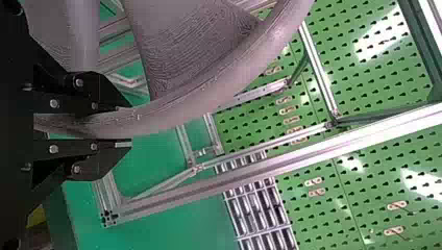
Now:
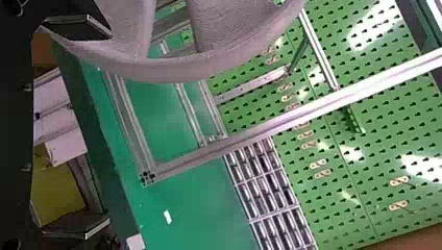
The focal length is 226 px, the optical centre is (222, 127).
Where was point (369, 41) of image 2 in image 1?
[374, 57]
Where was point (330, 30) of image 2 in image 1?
[335, 44]
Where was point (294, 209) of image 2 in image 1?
[284, 229]
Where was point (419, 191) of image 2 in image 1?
[417, 216]
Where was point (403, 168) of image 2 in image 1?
[402, 192]
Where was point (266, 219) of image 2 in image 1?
[254, 237]
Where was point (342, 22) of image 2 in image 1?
[348, 36]
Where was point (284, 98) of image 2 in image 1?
[282, 111]
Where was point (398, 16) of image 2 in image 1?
[406, 33]
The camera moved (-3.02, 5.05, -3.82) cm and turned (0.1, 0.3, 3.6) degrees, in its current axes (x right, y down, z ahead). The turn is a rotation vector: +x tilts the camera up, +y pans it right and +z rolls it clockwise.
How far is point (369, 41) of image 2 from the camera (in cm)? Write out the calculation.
Match in image 1: (374, 57)
Lens distortion: small
Corrected for the turn = (374, 57) rotated by (-0.1, -0.3, -3.6) degrees = (368, 48)
Parallax in y = 48 - 41 = 7 px, too small to triangulate
Estimated depth: about 105.0 cm
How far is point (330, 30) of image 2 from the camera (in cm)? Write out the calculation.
Match in image 1: (335, 44)
Lens distortion: small
Corrected for the turn = (335, 44) rotated by (-0.1, -0.3, -3.6) degrees = (328, 38)
Parallax in y = 38 - 30 = 8 px, too small to triangulate
Estimated depth: about 107.4 cm
